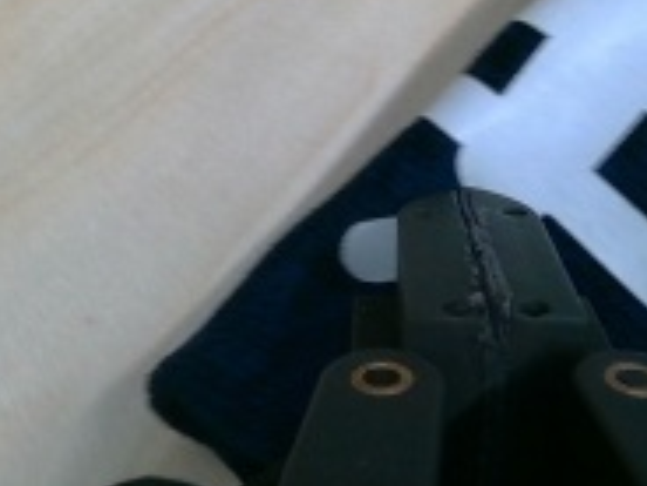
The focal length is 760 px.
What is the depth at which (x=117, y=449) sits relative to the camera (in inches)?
4.54

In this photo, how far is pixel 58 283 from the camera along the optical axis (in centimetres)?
12.2

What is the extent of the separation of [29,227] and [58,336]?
0.018m

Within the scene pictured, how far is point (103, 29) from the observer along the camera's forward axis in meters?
0.135

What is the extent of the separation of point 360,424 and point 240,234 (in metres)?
0.064

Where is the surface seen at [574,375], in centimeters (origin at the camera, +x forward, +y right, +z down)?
(7.2, 2.4, 1.3)

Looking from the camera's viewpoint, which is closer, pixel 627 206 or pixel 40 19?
pixel 627 206

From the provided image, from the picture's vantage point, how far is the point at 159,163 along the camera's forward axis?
0.421 ft

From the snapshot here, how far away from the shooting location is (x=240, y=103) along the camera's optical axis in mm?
132

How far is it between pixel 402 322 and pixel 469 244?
0.053 ft

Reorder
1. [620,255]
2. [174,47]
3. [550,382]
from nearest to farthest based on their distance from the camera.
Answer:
[550,382] < [620,255] < [174,47]

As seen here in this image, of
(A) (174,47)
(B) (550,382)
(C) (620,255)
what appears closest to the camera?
(B) (550,382)

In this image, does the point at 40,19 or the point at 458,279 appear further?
the point at 40,19

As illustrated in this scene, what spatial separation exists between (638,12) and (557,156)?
0.033 m

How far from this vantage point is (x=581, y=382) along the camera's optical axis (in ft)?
0.231

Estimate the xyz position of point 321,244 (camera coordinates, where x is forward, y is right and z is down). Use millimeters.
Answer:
(104, 0, 0)

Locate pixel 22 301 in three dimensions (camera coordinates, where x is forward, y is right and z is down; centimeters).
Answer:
(12.1, -4.5, 0.9)

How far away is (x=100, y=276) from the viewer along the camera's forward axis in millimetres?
122

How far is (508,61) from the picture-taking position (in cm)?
11.8

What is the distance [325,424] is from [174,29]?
9.2 centimetres

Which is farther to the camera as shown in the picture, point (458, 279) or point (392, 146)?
point (392, 146)

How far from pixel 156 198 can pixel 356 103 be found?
38 mm

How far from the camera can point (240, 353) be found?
0.320ft
